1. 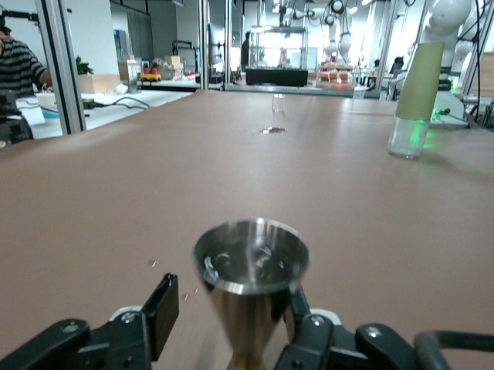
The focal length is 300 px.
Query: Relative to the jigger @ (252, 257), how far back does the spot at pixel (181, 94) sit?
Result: My estimate is 1550 millimetres.
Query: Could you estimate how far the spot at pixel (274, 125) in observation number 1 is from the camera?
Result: Roughly 944 millimetres from the viewpoint.
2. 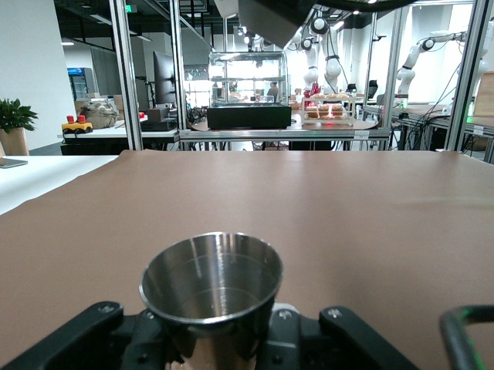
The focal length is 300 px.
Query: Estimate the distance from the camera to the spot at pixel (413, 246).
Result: Maybe 440 millimetres.
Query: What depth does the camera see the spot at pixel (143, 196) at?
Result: The camera is 668 millimetres from the spot at pixel (143, 196).
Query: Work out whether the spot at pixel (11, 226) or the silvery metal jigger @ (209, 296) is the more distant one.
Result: The spot at pixel (11, 226) is more distant.
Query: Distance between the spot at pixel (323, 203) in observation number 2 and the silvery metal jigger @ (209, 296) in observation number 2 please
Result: ~481 millimetres
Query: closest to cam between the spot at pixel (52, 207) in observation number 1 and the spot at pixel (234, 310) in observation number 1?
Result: It's the spot at pixel (234, 310) in observation number 1.
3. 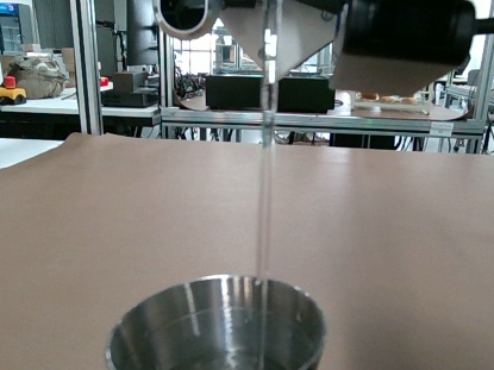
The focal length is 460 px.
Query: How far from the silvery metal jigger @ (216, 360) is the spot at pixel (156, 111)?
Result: I get 1673 millimetres.
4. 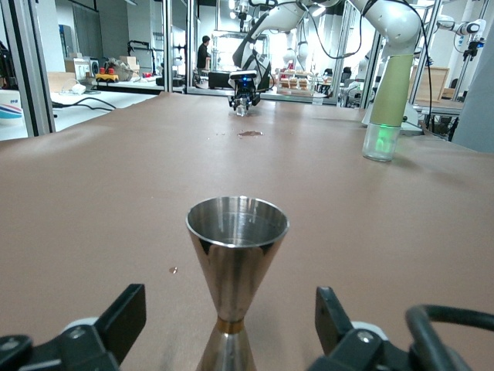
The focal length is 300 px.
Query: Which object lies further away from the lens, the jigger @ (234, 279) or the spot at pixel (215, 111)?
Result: I think the spot at pixel (215, 111).
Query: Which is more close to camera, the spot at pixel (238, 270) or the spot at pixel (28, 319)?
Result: Should be the spot at pixel (238, 270).
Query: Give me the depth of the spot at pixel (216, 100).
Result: Depth: 1610 millimetres.
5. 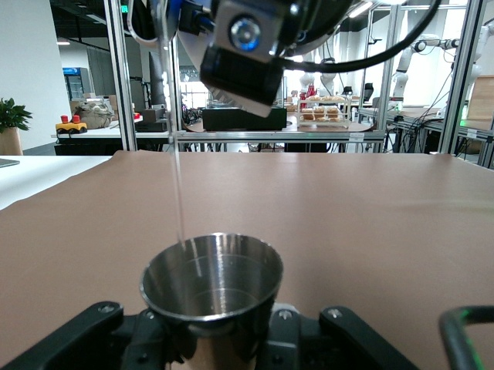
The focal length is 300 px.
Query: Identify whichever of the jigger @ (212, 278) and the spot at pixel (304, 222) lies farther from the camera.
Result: The farther one is the spot at pixel (304, 222).
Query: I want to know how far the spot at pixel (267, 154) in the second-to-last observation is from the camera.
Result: I'd estimate 686 millimetres.
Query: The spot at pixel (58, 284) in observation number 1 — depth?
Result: 262 millimetres, roughly.
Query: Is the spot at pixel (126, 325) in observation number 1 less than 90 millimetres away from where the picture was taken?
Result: nope
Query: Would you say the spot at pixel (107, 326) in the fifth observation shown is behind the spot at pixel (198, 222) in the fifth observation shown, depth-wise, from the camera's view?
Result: nope
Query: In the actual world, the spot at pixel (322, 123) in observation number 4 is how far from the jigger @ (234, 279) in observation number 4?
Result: approx 1117 millimetres
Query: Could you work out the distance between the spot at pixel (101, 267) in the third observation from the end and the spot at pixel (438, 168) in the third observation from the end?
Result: Around 705 millimetres.
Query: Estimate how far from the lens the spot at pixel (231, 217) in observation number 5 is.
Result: The depth is 553 millimetres.
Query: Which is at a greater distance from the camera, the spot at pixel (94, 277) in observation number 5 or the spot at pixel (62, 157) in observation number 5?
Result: Looks like the spot at pixel (62, 157) in observation number 5.
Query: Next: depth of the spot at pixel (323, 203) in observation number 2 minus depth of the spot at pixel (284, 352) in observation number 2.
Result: Approximately 505 millimetres.
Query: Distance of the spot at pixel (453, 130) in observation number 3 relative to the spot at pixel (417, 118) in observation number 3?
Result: It's about 137 millimetres.
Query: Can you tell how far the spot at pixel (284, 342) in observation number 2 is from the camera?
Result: The camera is 110 millimetres from the spot at pixel (284, 342) in observation number 2.
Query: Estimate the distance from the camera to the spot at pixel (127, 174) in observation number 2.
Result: It's 836 millimetres away.
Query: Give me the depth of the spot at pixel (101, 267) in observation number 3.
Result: About 485 millimetres.
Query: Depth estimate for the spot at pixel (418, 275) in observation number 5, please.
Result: I'd say 378 millimetres.
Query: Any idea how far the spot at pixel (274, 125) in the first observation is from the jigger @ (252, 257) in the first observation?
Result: Estimated: 820 millimetres.
